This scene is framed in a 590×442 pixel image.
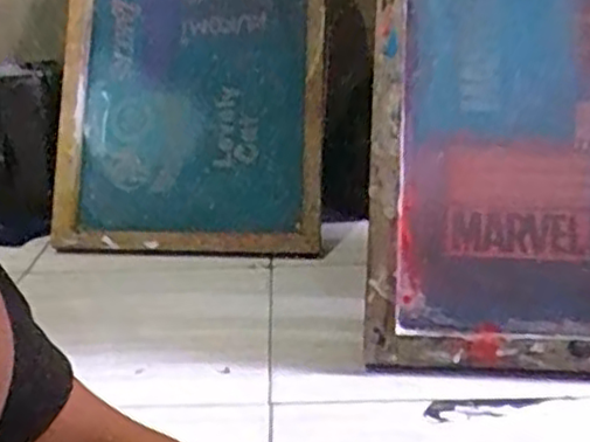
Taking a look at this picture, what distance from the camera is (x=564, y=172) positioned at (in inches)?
36.80

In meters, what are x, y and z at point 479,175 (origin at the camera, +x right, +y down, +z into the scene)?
(0.223, -0.055, 0.959)

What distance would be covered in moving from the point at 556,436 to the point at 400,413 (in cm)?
16.1

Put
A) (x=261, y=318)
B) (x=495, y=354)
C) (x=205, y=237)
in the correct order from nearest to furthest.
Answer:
(x=495, y=354)
(x=261, y=318)
(x=205, y=237)

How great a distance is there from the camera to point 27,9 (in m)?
1.396

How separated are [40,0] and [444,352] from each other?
963 mm

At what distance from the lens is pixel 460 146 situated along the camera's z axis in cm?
94.5

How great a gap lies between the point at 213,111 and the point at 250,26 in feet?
0.523

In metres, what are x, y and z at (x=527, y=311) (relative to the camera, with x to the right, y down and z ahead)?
(0.277, 0.108, 0.953)

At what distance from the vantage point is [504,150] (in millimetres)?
934

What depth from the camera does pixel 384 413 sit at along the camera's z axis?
2.884 feet

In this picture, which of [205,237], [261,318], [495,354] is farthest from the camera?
[205,237]

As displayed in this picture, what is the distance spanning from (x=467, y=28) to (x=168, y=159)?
0.583 m

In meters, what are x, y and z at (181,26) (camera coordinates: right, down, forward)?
(-0.196, -0.337, 1.345)

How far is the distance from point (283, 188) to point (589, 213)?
518 millimetres

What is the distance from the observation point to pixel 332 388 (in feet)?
3.061

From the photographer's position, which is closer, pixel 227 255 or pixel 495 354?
pixel 495 354

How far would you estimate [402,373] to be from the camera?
926 mm

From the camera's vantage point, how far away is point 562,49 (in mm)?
894

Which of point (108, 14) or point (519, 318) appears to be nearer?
point (519, 318)

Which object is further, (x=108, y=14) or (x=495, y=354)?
(x=108, y=14)

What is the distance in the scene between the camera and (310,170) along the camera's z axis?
1323 mm

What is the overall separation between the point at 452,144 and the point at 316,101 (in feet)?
1.474
